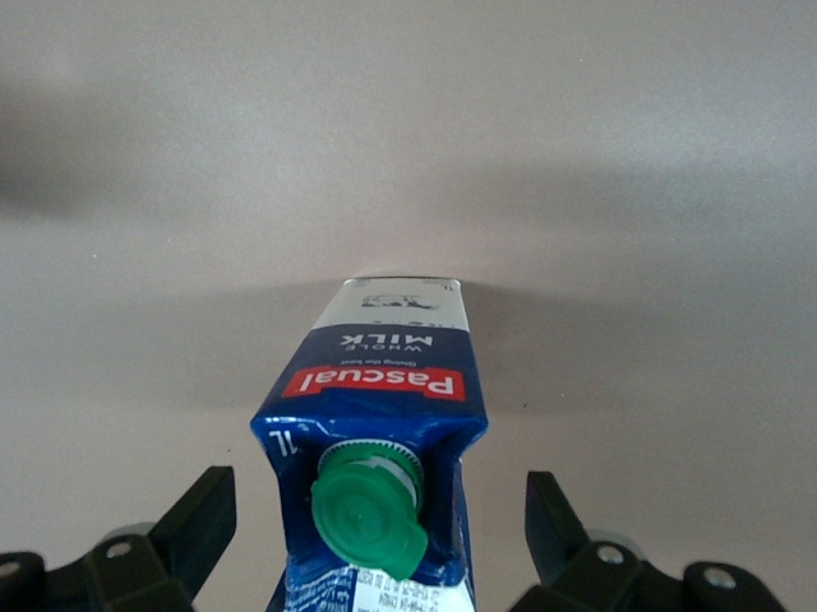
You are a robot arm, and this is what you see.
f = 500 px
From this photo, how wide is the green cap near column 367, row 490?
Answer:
0.029 m
